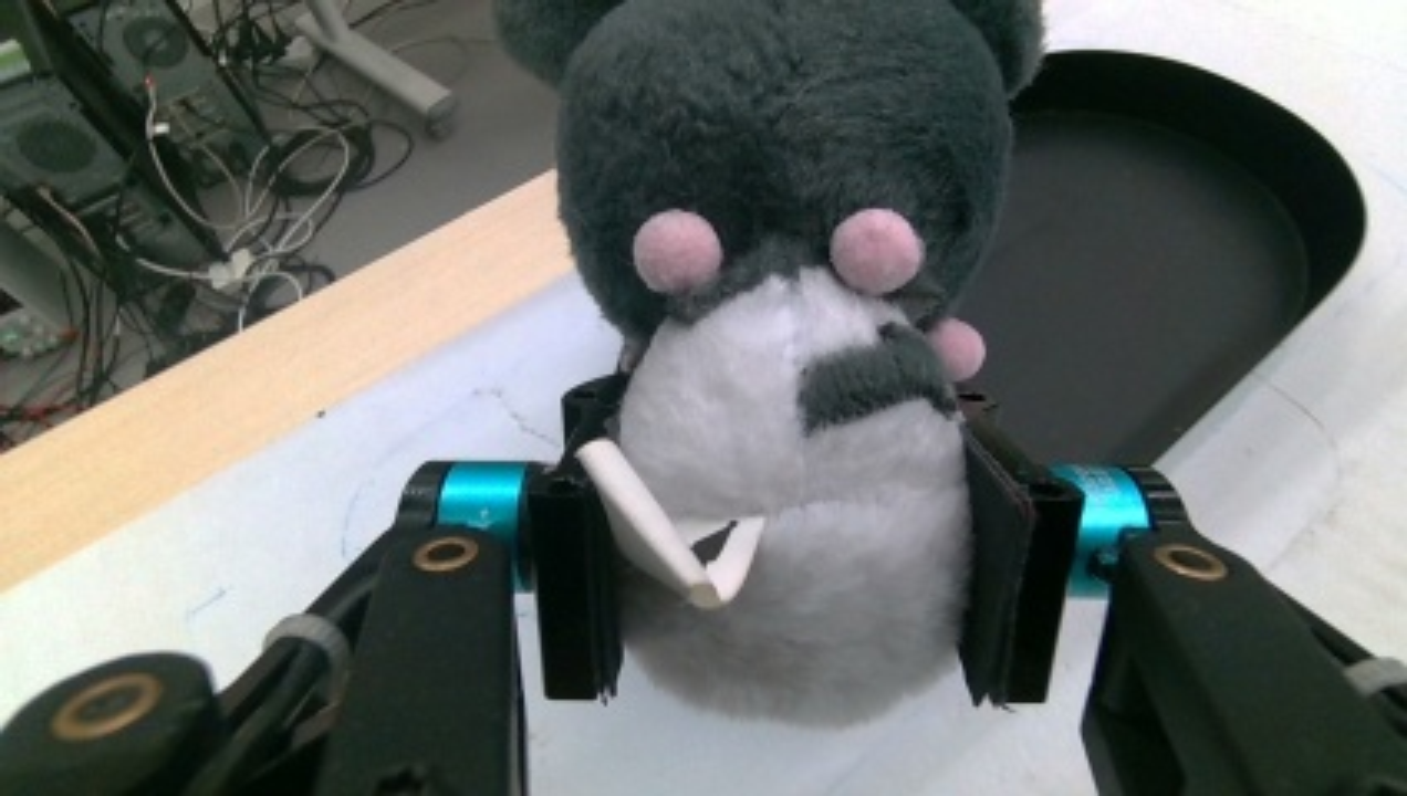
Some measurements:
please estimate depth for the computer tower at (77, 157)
About 1047 millimeters.
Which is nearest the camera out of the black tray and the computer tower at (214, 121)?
The black tray.
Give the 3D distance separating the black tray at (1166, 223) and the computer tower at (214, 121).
About 1538 millimeters.
